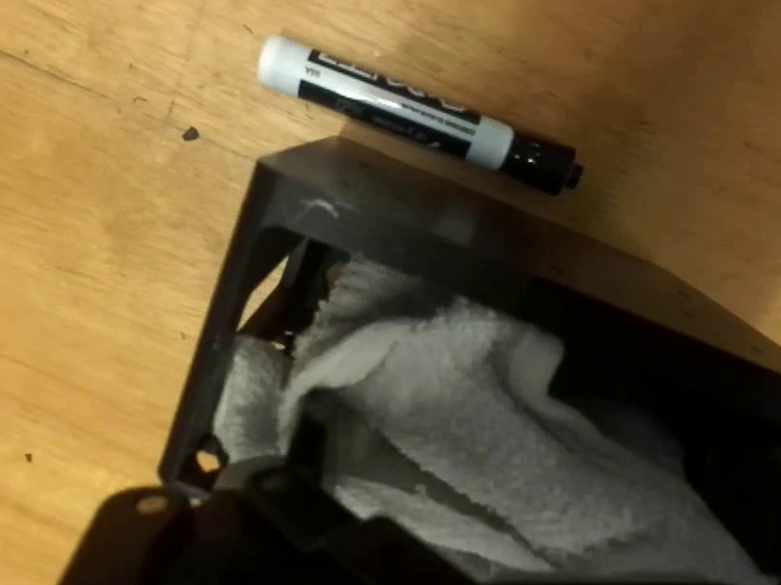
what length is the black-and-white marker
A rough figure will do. Approximately 12 cm
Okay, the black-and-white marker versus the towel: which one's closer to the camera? The towel
